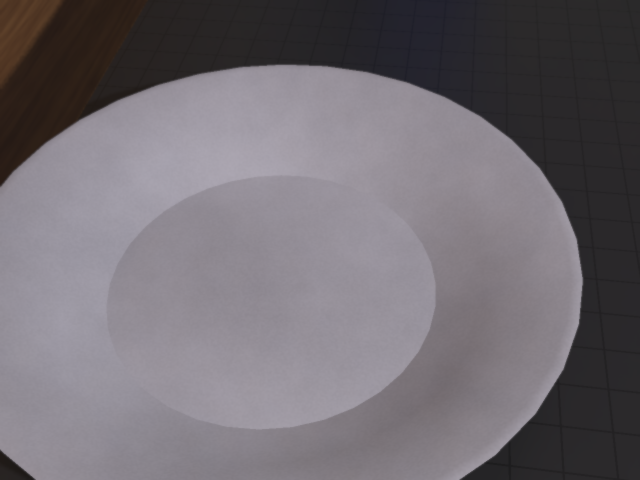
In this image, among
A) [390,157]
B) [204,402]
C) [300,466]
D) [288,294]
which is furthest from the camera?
[390,157]

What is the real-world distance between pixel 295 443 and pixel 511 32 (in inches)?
8.67

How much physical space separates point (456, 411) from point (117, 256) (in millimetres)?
120

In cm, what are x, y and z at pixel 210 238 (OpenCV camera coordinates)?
(-3.6, 0.0, 26.0)

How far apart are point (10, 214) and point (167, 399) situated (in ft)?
0.261

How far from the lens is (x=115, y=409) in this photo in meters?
0.211

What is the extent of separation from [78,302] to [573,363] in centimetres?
14.6

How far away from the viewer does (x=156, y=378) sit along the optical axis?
22.3 centimetres

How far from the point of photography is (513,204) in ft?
0.806

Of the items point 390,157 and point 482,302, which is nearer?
point 482,302

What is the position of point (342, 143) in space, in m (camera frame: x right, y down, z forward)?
(0.008, -0.034, 0.282)

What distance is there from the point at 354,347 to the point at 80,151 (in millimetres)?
116

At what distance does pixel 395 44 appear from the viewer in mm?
342

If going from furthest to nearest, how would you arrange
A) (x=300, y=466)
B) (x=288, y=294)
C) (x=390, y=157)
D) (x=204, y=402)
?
(x=390, y=157)
(x=288, y=294)
(x=204, y=402)
(x=300, y=466)

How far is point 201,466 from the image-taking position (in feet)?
0.641

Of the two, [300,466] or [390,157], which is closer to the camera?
[300,466]

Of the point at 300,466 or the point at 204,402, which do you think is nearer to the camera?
the point at 300,466

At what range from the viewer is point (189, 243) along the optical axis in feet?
0.848

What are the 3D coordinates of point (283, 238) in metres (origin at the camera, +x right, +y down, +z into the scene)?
(-0.012, 0.000, 0.259)

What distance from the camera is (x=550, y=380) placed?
19.5cm

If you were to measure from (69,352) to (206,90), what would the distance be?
111mm

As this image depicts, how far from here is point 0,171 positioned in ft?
1.701

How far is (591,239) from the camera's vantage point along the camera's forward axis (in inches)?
10.23
